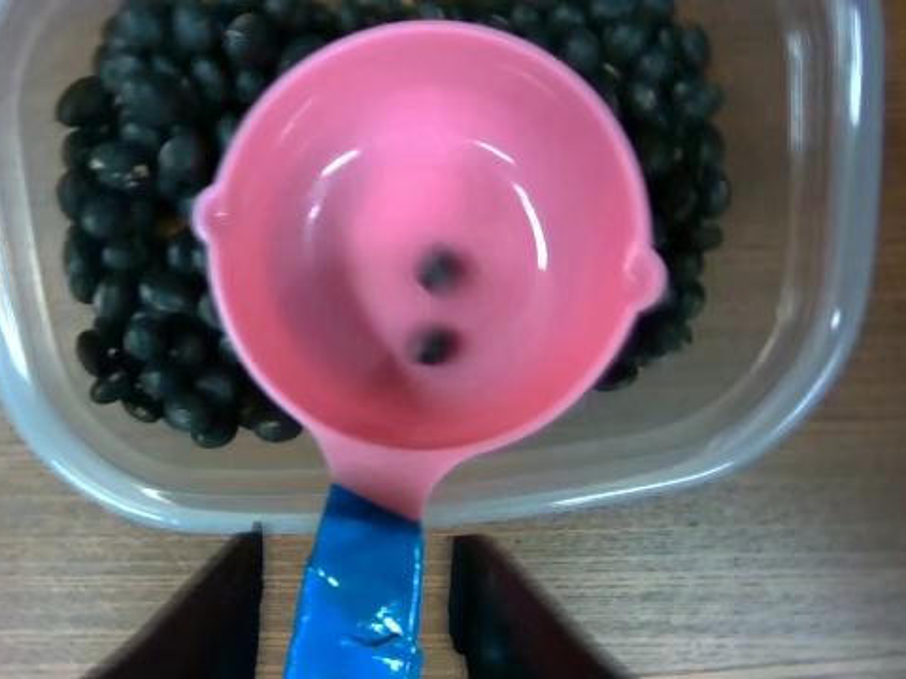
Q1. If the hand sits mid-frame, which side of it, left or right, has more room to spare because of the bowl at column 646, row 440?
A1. left

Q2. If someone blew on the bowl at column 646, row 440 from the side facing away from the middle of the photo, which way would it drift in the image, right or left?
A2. left

